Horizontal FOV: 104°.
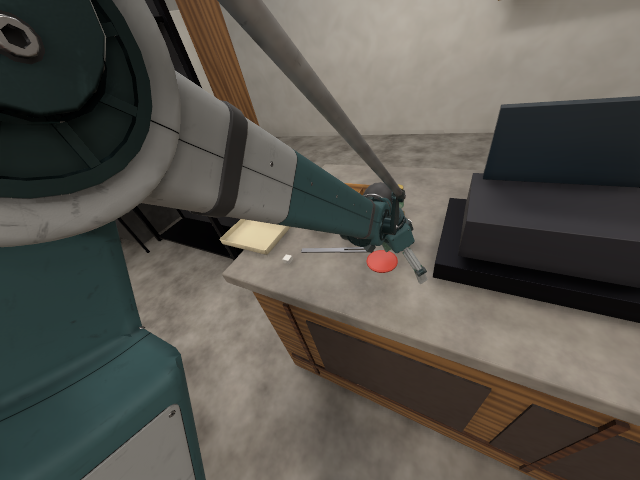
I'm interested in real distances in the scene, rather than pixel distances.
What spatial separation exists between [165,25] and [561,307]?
2.464m

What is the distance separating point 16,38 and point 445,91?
14.820 feet

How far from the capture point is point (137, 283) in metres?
2.599

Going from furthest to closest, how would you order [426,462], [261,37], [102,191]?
[426,462]
[261,37]
[102,191]

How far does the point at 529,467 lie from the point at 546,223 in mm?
1057

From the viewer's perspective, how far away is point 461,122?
147.96 inches

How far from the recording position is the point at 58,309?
0.143m

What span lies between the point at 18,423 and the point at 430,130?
15.491 feet

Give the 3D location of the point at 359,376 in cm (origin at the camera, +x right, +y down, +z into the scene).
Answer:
(19.2, 66.4, 121.5)

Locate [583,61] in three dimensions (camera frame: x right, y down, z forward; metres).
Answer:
(3.003, -2.035, 2.849)

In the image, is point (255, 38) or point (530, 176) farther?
point (530, 176)

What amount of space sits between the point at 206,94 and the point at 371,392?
4.823 ft

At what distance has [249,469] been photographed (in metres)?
1.299

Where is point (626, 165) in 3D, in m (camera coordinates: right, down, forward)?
(0.797, -0.194, 0.650)

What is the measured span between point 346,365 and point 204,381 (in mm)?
1094

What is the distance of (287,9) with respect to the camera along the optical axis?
3.815 meters

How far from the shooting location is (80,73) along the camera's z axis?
77 mm

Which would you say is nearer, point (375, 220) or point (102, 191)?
point (102, 191)

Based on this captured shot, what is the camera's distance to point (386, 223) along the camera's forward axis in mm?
543

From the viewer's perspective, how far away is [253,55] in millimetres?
4515

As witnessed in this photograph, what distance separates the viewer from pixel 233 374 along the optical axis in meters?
1.690

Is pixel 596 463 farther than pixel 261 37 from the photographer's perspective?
Yes

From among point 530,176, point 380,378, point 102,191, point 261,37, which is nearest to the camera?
point 102,191
